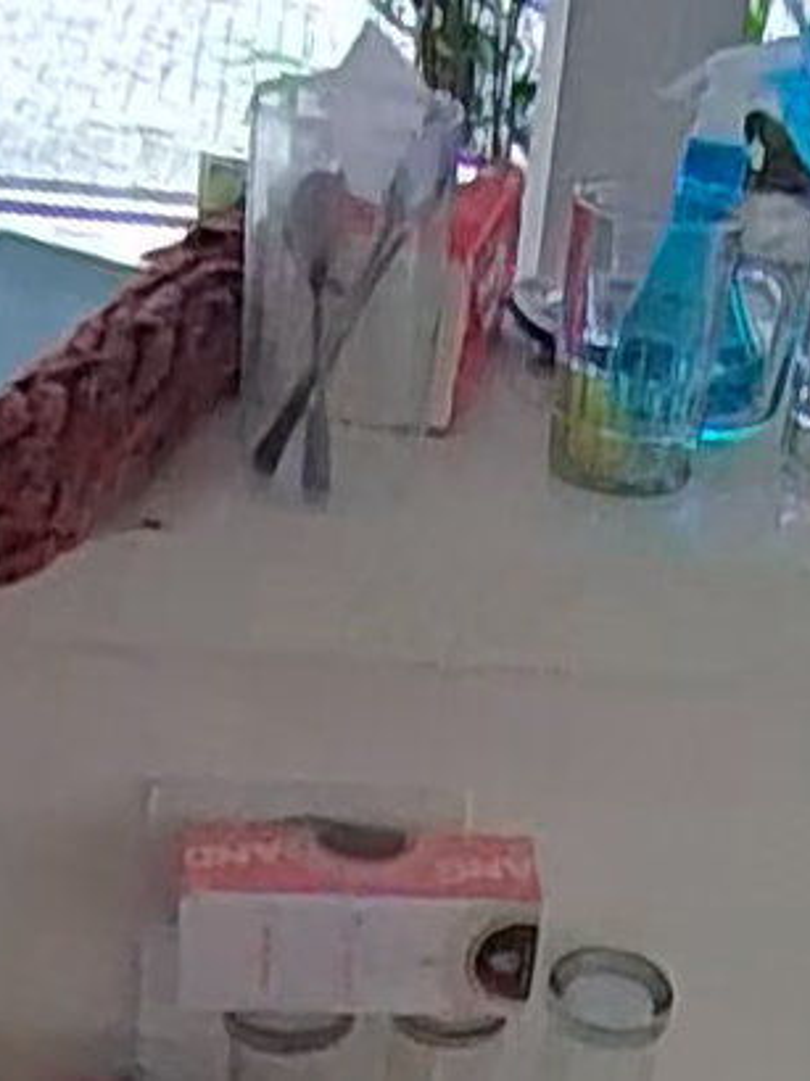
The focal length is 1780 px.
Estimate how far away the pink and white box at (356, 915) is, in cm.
75.5
